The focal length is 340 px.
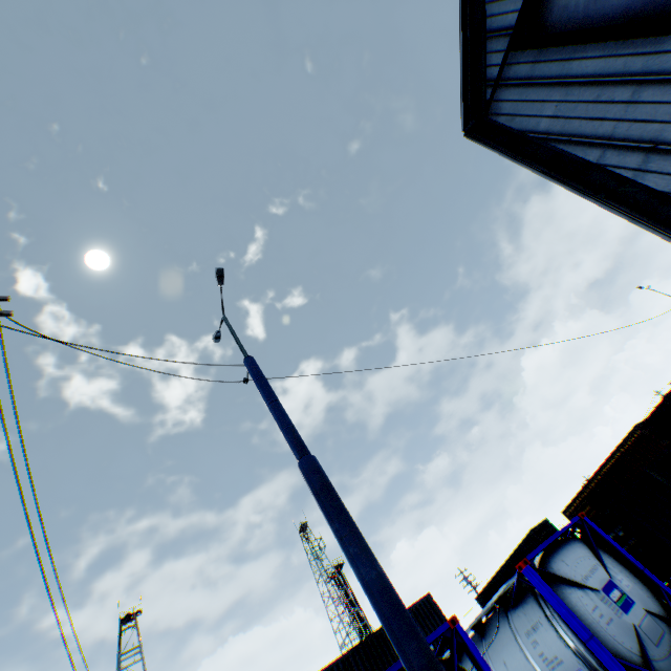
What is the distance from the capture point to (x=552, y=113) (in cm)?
920

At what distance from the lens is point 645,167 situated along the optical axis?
7711 mm

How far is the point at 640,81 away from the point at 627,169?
73.8 inches

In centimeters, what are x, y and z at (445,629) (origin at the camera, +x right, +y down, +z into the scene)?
(197, 528, 602)

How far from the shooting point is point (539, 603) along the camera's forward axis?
7.33 meters

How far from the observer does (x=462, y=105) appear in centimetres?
1103

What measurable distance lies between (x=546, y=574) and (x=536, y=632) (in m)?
1.29

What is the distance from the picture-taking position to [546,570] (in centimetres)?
737

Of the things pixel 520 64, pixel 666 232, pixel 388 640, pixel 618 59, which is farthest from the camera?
pixel 388 640

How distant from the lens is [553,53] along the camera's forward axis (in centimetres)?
905

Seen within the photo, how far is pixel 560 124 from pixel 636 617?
11686mm

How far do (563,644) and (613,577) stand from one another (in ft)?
6.50

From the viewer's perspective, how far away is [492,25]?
10344 millimetres

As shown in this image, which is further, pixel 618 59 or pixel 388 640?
pixel 388 640

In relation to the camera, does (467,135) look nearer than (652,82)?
No

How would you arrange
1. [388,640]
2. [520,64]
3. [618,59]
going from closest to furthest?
[618,59] < [520,64] < [388,640]

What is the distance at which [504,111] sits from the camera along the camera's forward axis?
33.7 feet

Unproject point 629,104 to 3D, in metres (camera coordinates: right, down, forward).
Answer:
(6.87, -5.40, 7.84)

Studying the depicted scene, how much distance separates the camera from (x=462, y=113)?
36.3 feet

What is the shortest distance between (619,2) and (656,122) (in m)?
3.46

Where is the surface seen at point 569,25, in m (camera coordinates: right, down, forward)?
(6.34, -8.38, 9.08)

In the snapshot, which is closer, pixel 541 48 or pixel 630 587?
pixel 630 587

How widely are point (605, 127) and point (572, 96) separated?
4.25 feet
